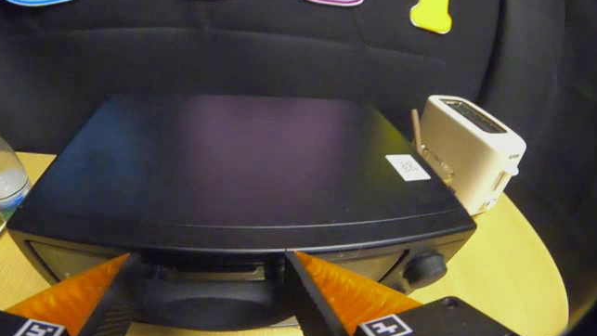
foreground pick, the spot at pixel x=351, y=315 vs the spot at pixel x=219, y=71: the spot at pixel x=351, y=315
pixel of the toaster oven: x=236, y=178
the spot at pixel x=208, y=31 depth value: 0.502 m
